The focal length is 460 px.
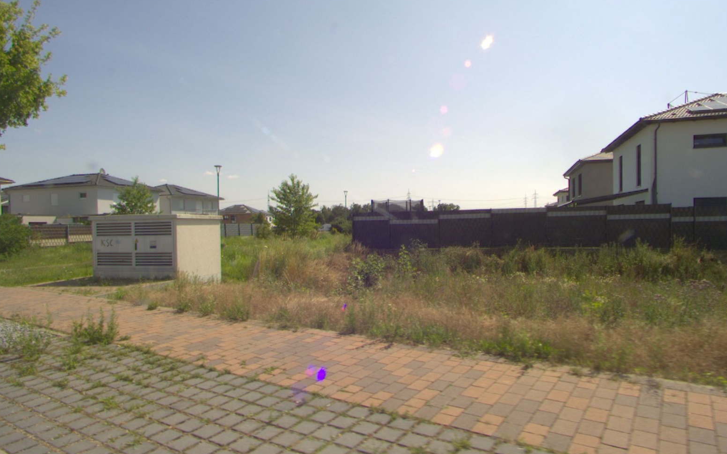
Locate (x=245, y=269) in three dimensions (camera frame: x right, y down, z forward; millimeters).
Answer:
(-3893, 1370, 15273)

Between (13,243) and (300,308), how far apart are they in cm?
2040

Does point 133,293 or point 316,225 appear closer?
point 133,293

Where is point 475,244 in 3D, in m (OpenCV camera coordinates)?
(5.41, 0.84, 22.09)

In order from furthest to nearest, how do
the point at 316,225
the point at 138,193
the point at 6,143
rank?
the point at 316,225
the point at 138,193
the point at 6,143

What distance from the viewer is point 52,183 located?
167 ft

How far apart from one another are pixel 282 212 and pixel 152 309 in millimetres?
23778

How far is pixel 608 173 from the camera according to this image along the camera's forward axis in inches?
1427

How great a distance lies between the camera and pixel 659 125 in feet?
74.2

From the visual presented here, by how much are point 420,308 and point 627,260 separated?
14909 mm

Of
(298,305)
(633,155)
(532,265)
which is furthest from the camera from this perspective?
(633,155)

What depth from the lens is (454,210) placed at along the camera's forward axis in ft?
73.5

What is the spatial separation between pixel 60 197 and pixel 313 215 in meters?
34.0

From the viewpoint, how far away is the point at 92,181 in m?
49.0

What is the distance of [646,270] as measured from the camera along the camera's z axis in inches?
700

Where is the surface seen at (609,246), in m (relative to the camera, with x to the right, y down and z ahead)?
(10.99, 0.83, 20.16)

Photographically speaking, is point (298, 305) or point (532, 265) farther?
point (532, 265)

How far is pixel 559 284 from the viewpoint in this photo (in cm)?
1356

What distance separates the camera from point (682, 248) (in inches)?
704

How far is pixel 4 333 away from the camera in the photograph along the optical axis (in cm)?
644

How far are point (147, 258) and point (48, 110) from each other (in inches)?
241

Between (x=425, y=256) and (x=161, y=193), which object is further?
(x=161, y=193)

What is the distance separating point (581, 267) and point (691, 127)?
34.6ft
